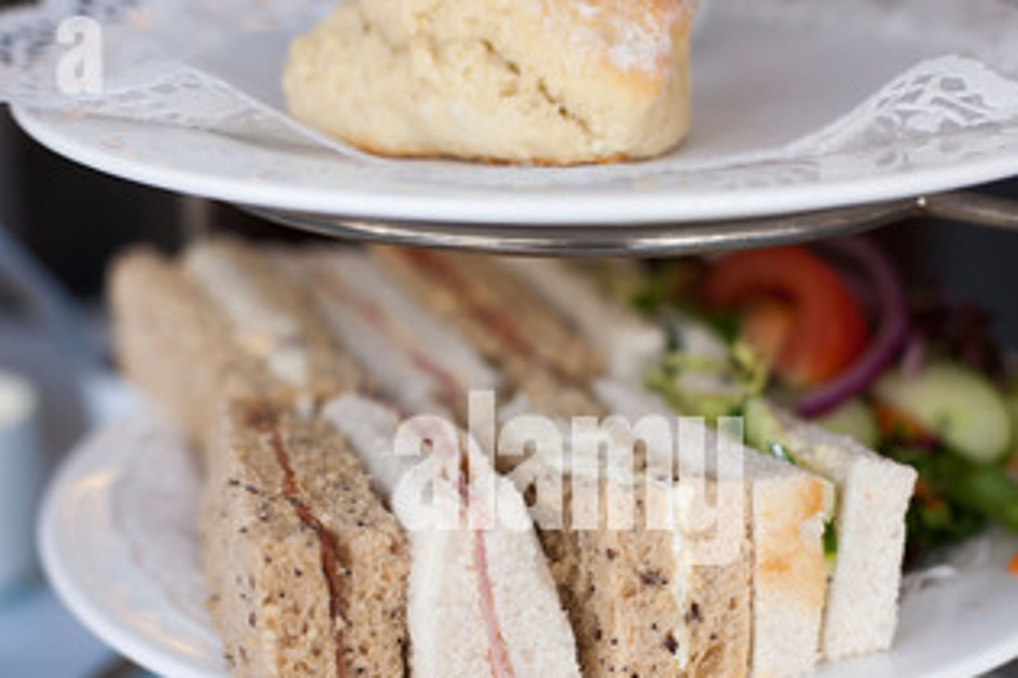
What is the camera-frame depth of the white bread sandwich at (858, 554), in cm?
39.4
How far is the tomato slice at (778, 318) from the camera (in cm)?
52.5
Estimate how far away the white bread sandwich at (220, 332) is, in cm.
51.4
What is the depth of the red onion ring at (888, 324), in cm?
51.3
